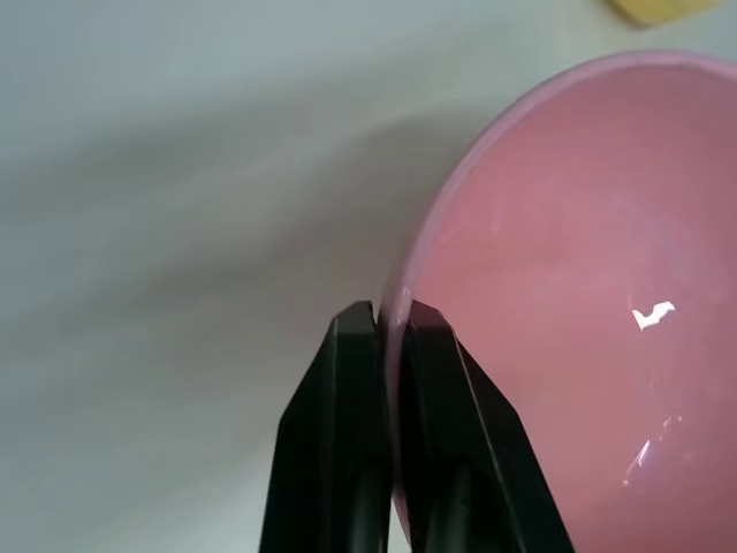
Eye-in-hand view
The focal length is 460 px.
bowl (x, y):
(564, 312)
